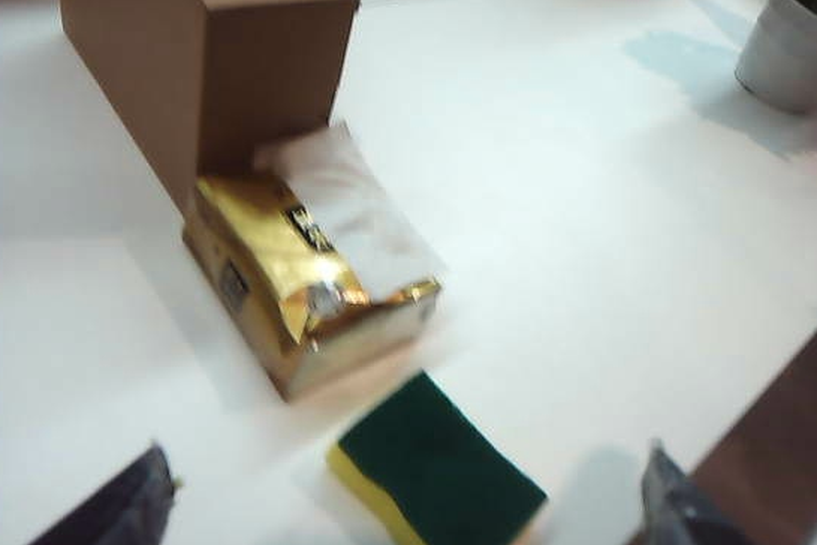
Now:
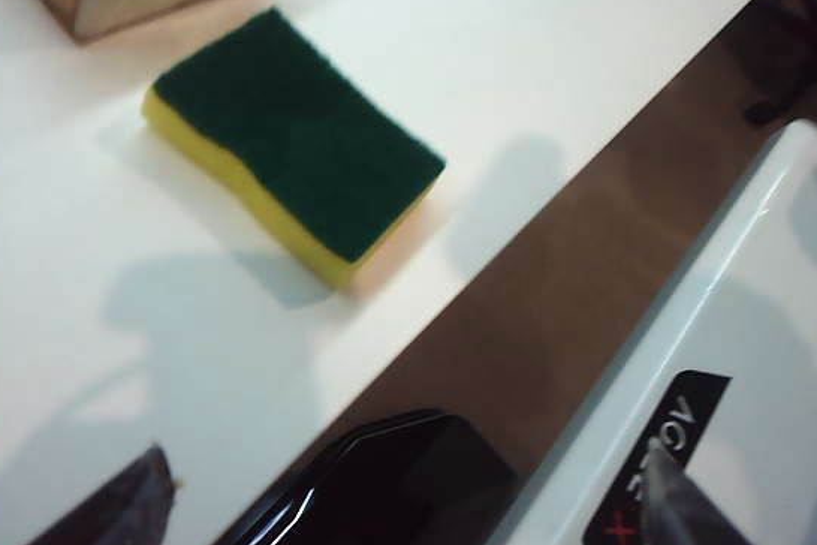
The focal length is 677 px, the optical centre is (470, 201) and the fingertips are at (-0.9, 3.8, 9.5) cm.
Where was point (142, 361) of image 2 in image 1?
out of view
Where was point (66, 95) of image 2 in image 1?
[274, 442]
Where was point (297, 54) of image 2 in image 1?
[437, 406]
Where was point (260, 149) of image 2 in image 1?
[405, 488]
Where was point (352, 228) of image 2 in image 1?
out of view
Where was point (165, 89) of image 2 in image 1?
[345, 442]
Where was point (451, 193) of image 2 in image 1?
[550, 519]
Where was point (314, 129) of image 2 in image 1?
[446, 469]
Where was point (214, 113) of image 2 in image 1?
[375, 457]
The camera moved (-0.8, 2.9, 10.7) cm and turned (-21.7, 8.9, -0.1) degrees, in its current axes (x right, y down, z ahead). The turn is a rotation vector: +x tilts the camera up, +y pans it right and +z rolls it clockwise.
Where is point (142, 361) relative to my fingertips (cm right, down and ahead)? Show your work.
Same point in image 1: out of view, so can't triangulate
Depth ≈ 23.8 cm
Right of the camera = (x - centre x) * depth / focal length = (142 - 470) * 23.8 / 677 = -11.5 cm
Down from the camera = (y - centre y) * depth / focal length = (361 - 201) * 23.8 / 677 = 5.6 cm
From the fingertips = (right, down, depth) - fingertips = (-11.5, 5.6, 23.8) - (-0.9, 3.8, 9.5) = (-10.6, 1.8, 14.3) cm
Would closing now pinch that exact spot? no
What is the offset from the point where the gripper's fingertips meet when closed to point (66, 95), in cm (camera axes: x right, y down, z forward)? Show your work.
Same point in image 1: (274, 442)
Lens distortion: small
Without the rotation = (274, 442) rotated by (21.7, -8.9, 0.1) degrees = (168, 181)
Disparity in x = 168 - 66 = 102 px
Pixels from centre = 168 - 470 = -302 px
Depth = (focal length * move right - pixels from centre * move ahead) / disparity = (677 * (-0.8) - (-302) * 10.7) / 102 = (-541.6 - (-3231.4)) / 102 = 2689.8 / 102 = 26.4 cm
Right of the camera ≈ -15.6 cm
Down from the camera ≈ -4.1 cm
From the fingertips = (right, down, depth) - fingertips = (-15.6, -4.1, 26.4) - (-0.9, 3.8, 9.5) = (-14.7, -7.9, 16.9) cm
Would closing now pinch that exact spot? no
